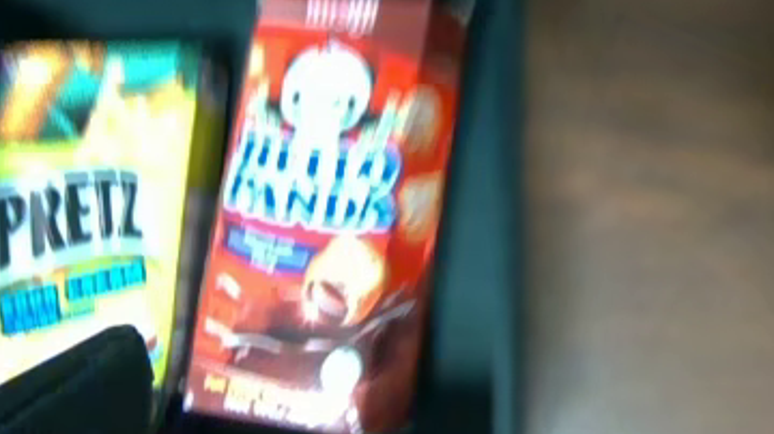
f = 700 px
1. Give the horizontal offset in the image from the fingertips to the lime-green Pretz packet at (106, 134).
Left: 0.133 meters
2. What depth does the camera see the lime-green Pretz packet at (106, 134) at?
0.245 meters
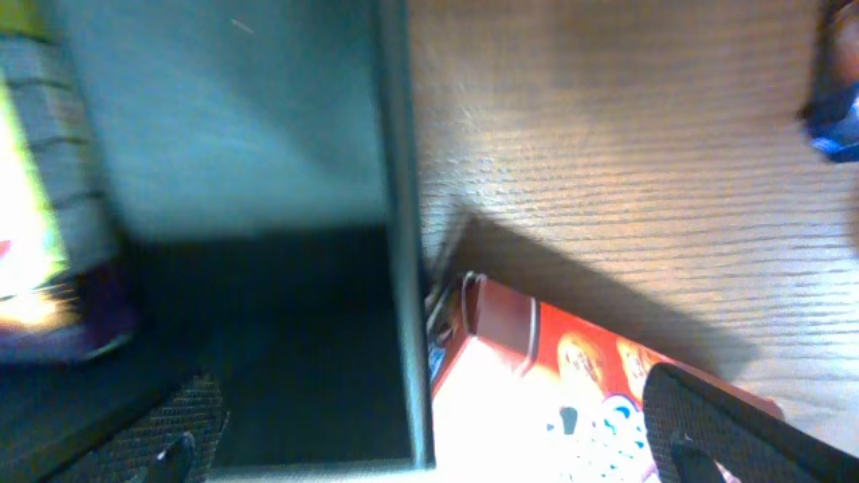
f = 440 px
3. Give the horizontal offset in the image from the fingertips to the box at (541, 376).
Right: 0.037 meters
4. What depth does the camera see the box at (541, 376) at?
0.137 meters
